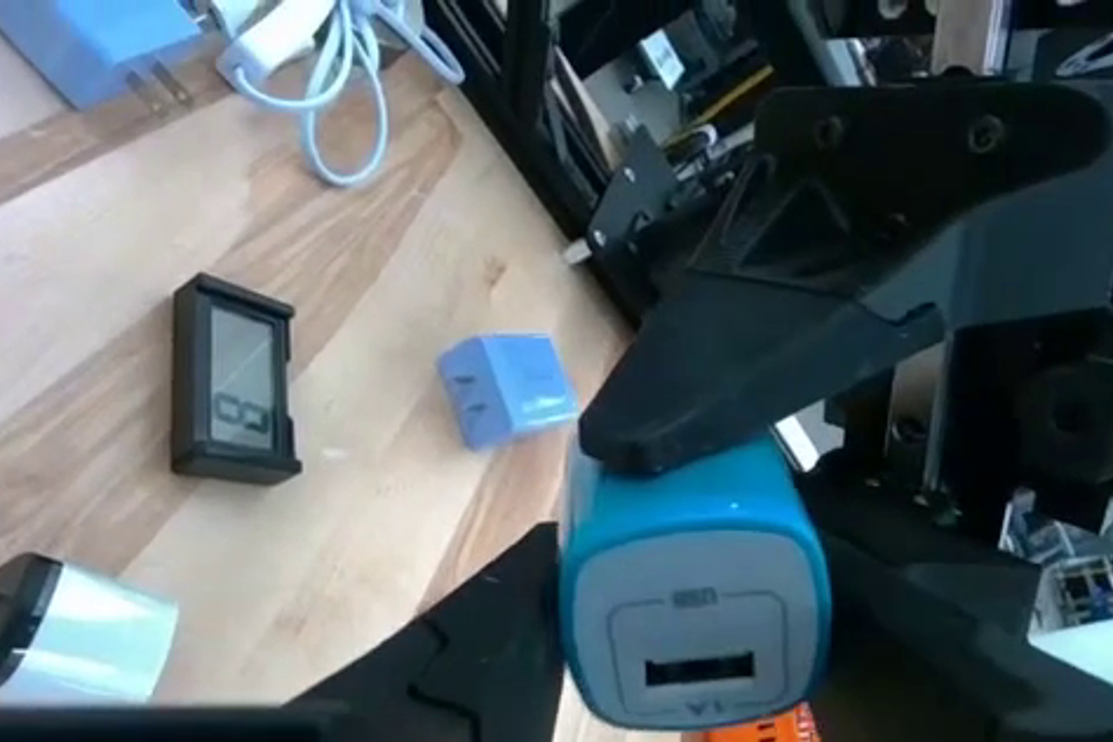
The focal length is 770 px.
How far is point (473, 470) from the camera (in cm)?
33.5
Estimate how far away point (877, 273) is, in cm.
9.8
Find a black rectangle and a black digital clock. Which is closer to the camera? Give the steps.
Black rectangle: pixel (729, 668), depth ≈ 8.7 cm
Black digital clock: pixel (233, 325), depth ≈ 24.5 cm
Depths: 8.7 < 24.5
Answer: black rectangle
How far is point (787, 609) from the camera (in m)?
0.083
